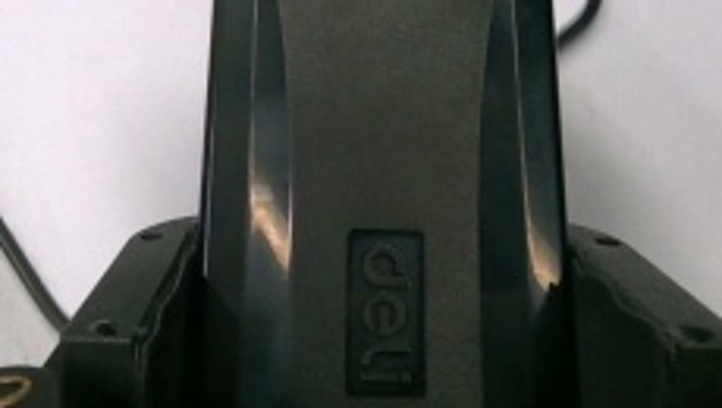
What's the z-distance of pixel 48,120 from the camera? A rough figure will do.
16 cm.
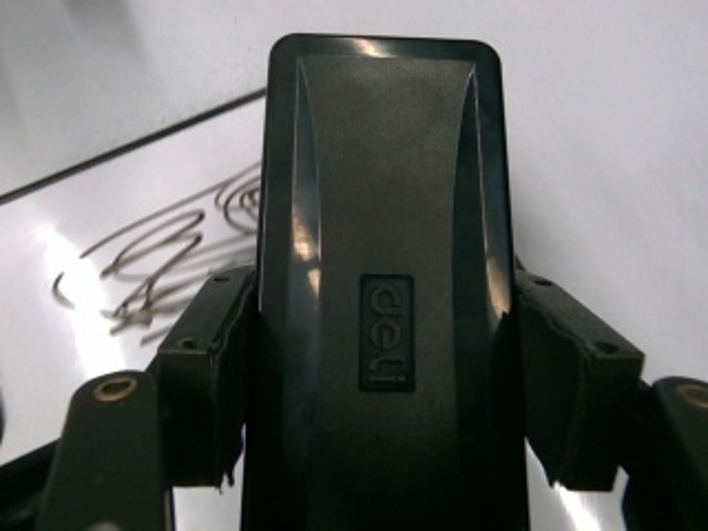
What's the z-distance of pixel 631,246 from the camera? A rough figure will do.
16 cm.
